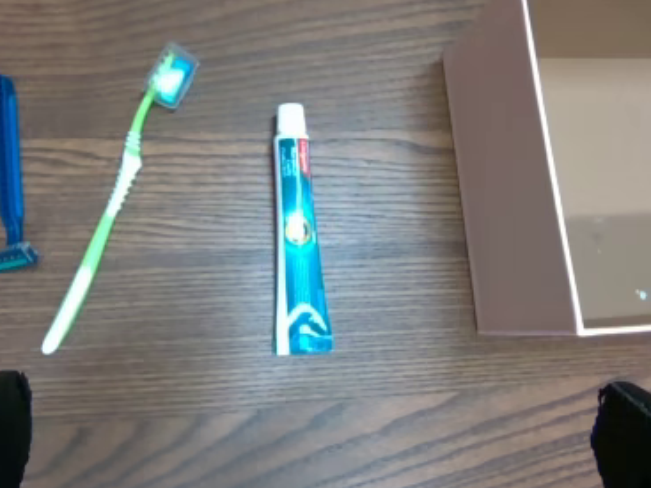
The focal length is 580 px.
The hand is nearer to either the toothpaste tube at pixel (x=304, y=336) or the green toothbrush, and that one is the toothpaste tube.
To bring the tool in line with the blue razor, nudge it left.
Counting only the direction the gripper points, the blue razor is ahead of the jaw tips by 190 mm.
